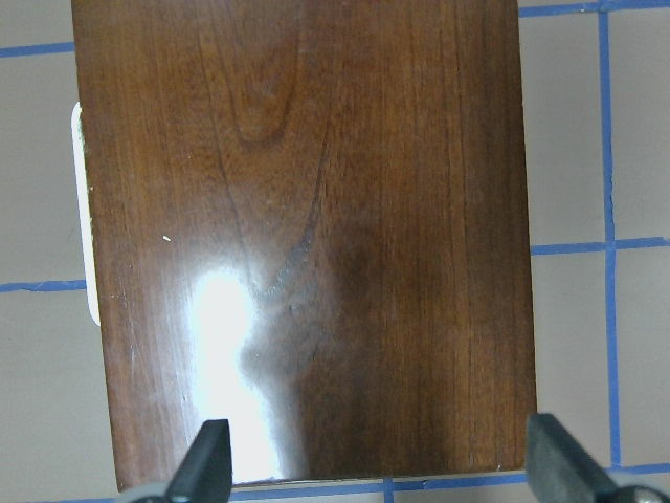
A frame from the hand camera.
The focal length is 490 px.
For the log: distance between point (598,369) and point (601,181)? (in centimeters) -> Around 19.4 centimetres
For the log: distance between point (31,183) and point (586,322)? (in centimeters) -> Around 59.3 centimetres
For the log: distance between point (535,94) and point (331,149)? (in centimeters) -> Around 30.4 centimetres
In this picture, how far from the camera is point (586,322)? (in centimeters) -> Around 50.2 centimetres
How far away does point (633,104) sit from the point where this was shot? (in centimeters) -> Around 48.9 centimetres
